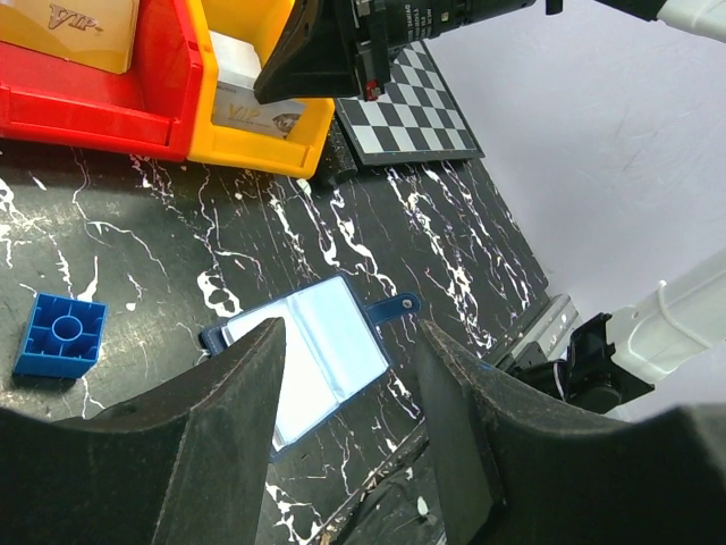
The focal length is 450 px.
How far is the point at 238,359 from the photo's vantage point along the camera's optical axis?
104 mm

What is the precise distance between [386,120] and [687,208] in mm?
445

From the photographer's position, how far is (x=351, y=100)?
51.7 cm

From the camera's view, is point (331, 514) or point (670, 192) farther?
point (670, 192)

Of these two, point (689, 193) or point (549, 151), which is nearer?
point (689, 193)

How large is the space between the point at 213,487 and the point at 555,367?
0.499 m

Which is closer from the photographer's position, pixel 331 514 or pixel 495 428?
pixel 495 428

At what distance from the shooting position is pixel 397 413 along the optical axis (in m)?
0.404

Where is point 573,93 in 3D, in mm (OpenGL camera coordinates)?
(328, 274, -660)

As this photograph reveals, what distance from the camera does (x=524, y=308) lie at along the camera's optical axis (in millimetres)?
654

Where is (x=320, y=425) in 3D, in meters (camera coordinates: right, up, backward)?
(-0.026, -0.113, -0.338)

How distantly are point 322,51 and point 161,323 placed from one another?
0.704 feet

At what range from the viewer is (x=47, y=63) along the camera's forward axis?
12.13 inches

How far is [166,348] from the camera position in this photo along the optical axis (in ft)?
0.953

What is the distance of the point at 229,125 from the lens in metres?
0.373

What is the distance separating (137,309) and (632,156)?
67.5 cm

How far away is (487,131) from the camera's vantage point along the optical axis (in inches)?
29.56

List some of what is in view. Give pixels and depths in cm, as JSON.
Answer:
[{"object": "blue block", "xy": [60, 332], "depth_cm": 22.5}, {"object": "open card holder", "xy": [312, 368], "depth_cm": 34.9}]
